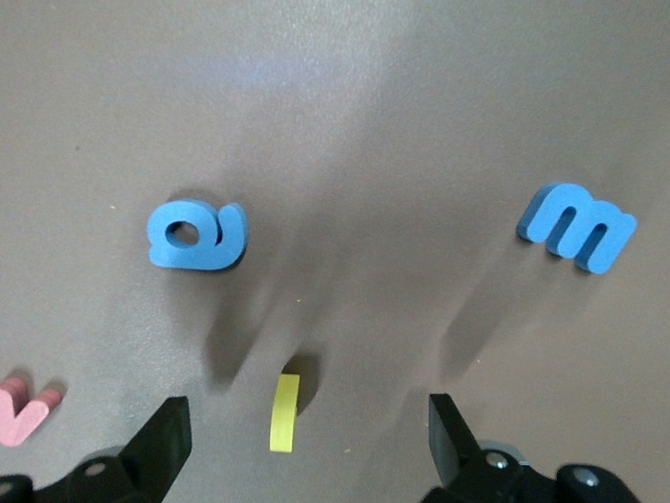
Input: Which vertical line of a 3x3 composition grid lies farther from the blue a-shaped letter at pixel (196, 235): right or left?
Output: right
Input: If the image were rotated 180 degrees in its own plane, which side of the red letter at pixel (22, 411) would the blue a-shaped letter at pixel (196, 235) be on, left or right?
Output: left
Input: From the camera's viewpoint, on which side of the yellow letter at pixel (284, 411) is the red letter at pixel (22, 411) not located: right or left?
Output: right
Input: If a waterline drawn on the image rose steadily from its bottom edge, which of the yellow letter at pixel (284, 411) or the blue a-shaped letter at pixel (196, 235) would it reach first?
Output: the yellow letter
